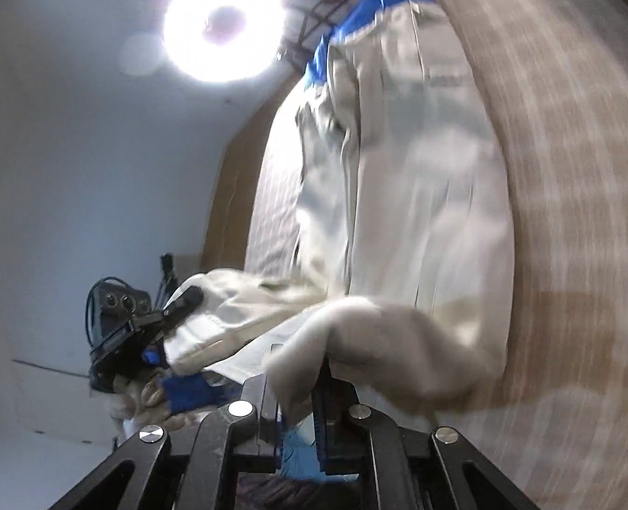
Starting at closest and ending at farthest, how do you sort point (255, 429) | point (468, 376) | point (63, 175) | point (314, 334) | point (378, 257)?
point (255, 429) < point (314, 334) < point (468, 376) < point (378, 257) < point (63, 175)

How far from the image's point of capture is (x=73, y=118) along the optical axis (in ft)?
5.45

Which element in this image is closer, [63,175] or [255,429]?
[255,429]

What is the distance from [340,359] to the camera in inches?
4.35

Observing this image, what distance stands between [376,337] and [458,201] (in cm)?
13.8

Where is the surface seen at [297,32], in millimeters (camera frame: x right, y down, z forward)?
(-43, -881, 886)

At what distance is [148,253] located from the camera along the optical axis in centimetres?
218.2

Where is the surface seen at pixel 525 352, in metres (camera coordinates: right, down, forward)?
(0.132, 0.056, 0.135)

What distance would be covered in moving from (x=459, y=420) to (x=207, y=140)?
276.2 centimetres

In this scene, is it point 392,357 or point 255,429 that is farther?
point 392,357

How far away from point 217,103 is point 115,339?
90.23 inches

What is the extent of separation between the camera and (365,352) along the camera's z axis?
11.1 centimetres

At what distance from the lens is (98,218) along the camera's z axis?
75.20 inches

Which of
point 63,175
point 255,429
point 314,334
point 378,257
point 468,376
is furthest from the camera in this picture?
point 63,175

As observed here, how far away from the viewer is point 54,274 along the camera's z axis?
1692mm

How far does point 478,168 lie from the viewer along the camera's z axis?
18.1 centimetres

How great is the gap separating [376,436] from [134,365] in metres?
0.25

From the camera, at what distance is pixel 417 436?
6.8 cm

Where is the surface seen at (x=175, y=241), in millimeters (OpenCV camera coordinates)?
(-1196, -134, 2303)

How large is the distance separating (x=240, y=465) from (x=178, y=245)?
253.6 cm

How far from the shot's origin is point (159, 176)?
220.2 cm

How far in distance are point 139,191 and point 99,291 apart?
2.35m

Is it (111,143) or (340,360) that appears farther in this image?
(111,143)
